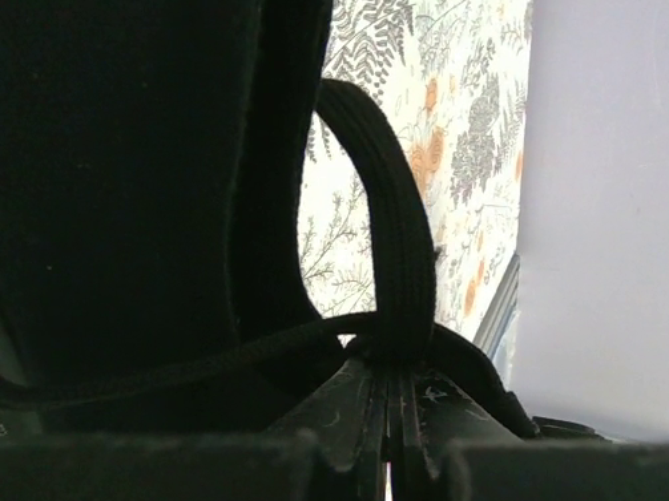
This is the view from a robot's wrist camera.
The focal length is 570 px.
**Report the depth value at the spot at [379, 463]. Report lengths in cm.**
6.6cm.

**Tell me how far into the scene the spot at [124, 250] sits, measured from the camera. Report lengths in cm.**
9.1cm.

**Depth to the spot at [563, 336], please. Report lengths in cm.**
79.2cm.

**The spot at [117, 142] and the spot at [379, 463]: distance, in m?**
0.056m.

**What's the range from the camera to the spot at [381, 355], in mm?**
115mm.

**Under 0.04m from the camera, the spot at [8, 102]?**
No.

